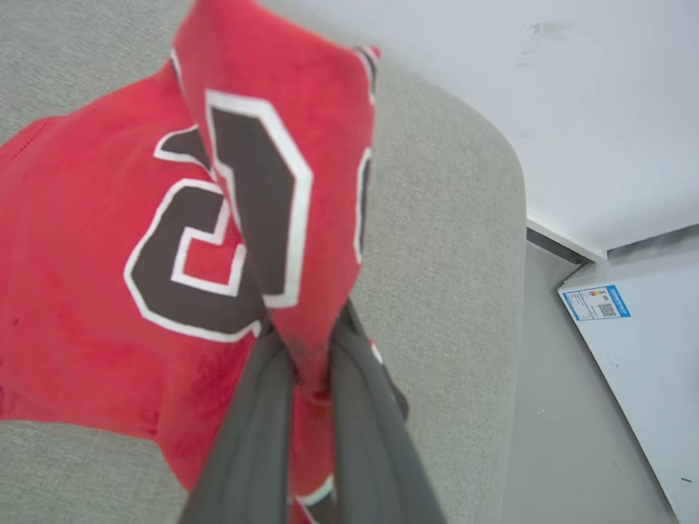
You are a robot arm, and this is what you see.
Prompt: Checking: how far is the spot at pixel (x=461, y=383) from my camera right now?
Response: The camera is 27 cm from the spot at pixel (x=461, y=383).

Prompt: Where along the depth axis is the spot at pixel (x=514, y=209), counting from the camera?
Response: Estimated at 37 cm.

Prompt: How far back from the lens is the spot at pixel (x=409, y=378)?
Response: Maybe 25 cm.

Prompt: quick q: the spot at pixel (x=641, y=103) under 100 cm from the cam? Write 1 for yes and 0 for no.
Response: 1

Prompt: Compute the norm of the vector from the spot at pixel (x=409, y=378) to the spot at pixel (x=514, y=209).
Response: They're about 21 cm apart.

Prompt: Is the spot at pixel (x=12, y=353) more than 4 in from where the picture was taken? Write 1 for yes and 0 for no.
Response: 1

